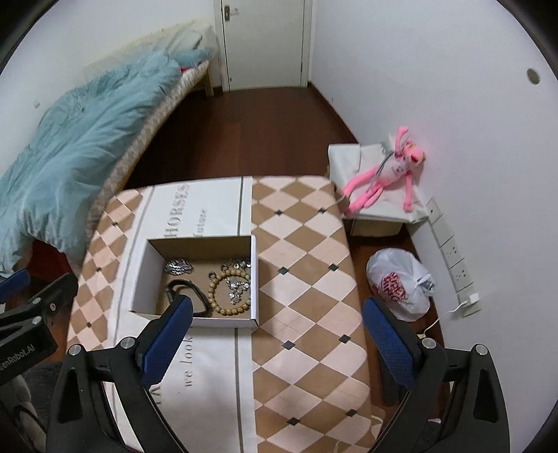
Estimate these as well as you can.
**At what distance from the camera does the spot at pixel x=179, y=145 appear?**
Roughly 1.321 m.

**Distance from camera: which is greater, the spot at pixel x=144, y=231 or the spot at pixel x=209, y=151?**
The spot at pixel x=209, y=151.

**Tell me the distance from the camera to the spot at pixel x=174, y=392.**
Roughly 0.232 m.

